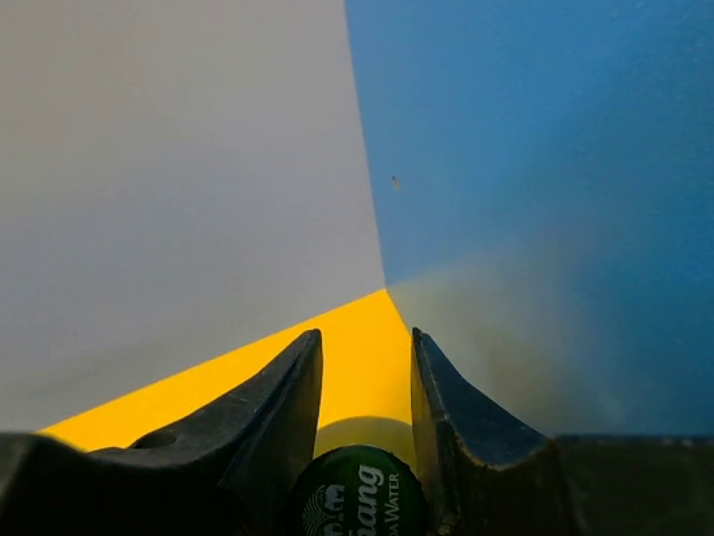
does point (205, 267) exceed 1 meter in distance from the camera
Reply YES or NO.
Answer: NO
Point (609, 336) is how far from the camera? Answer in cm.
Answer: 9.8
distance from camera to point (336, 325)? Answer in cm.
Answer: 31.6
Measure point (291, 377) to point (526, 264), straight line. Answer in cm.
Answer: 5.8
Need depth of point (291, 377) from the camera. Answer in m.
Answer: 0.106
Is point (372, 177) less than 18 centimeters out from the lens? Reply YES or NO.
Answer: NO
